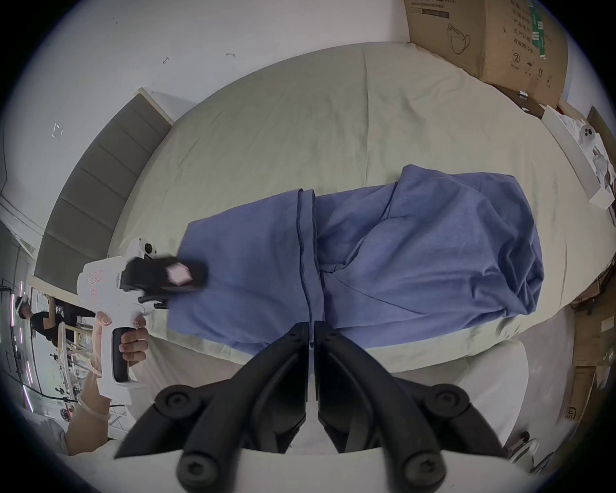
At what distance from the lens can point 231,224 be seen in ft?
0.72

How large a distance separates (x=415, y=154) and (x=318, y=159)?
13.8 centimetres

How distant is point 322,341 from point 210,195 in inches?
12.62

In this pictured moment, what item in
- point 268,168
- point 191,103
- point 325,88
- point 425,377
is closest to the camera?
point 425,377

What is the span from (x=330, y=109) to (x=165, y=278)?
384mm

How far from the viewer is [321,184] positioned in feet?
0.77

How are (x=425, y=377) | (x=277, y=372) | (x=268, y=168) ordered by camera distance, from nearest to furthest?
1. (x=277, y=372)
2. (x=425, y=377)
3. (x=268, y=168)

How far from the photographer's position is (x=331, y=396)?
0.233 feet

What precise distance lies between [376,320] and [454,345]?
88 millimetres

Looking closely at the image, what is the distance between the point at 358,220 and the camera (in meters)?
0.19

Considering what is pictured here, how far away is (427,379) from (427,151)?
0.899ft

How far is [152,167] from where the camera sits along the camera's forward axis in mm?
574

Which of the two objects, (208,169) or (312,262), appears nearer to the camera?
(312,262)

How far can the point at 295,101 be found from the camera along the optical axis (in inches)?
13.88

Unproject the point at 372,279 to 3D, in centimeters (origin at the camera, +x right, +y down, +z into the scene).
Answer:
(5.7, 2.9, 16.0)

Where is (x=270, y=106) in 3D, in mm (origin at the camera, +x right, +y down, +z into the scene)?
(-94, -348, 380)

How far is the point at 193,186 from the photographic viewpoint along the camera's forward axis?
1.131ft

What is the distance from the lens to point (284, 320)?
0.520 ft

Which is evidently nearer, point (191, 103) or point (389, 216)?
point (389, 216)

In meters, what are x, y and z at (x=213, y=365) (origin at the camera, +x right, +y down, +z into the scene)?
(-0.142, 0.179, 0.223)

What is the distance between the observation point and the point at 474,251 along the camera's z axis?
0.13m

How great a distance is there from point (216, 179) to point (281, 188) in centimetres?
15.8

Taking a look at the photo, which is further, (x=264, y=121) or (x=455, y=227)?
(x=264, y=121)
